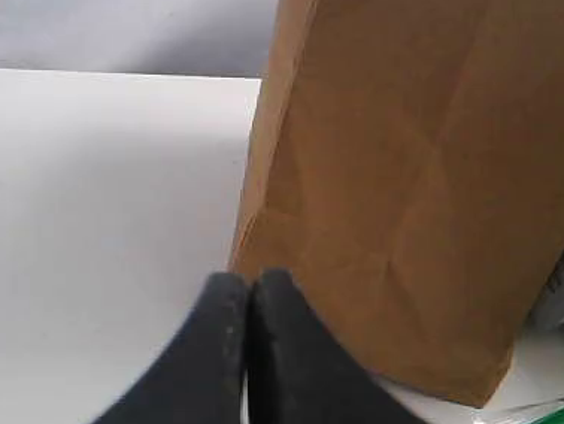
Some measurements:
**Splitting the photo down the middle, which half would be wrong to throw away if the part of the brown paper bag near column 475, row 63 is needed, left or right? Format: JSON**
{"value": "right"}

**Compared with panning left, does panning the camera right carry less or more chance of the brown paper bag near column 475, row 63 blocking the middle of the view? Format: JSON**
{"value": "more"}

